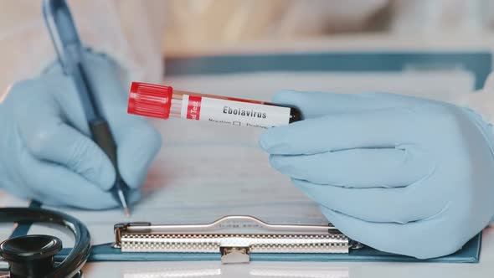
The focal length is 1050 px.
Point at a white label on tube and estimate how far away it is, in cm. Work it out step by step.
Location: (234, 112)
Opposite edges: (182, 106), (289, 118)
Size in pixels = √((289 - 182)² + (118 - 106)²) = 108 px
Real size ≈ 4.4 cm
Distance = focal length · real size / size in pixels = 1050 · 4.4 / 108 = 42.8 cm
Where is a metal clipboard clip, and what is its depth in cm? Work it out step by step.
Location: (232, 239)
Opposite edges: (115, 237), (359, 245)
Size in pixels = √((359 - 115)² + (245 - 237)²) = 244 px
Real size ≈ 10.2 cm
Distance = focal length · real size / size in pixels = 1050 · 10.2 / 244 = 43.9 cm
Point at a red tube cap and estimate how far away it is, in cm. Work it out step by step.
Location: (150, 100)
Opposite edges: (129, 97), (171, 103)
Size in pixels = √((171 - 129)² + (103 - 97)²) = 42 px
Real size ≈ 1.7 cm
Distance = focal length · real size / size in pixels = 1050 · 1.7 / 42 = 42.5 cm
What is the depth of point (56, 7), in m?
0.513
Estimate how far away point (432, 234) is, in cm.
42.9
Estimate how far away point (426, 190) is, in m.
0.426
